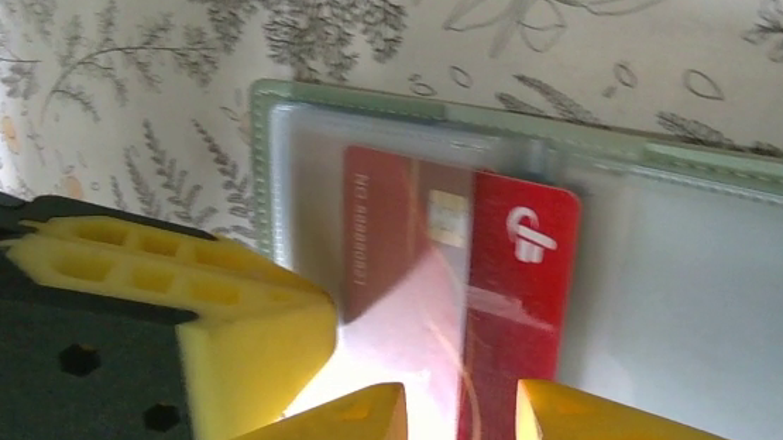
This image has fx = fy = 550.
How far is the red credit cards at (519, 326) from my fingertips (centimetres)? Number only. 2.2
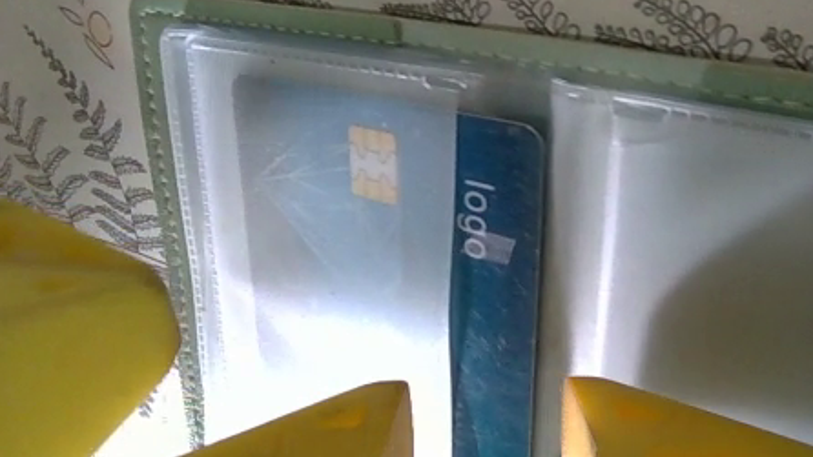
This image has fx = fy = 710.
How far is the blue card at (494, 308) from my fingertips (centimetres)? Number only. 1.6
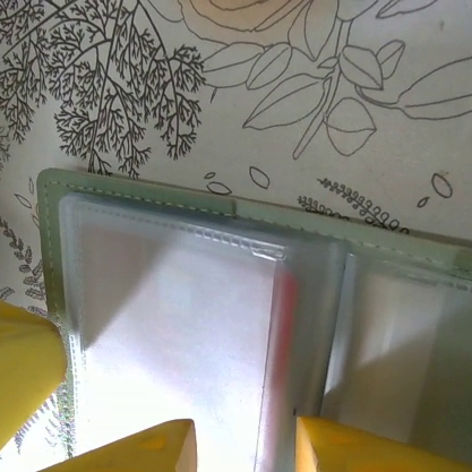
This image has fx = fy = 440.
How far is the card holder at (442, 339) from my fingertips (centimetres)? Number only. 4.5
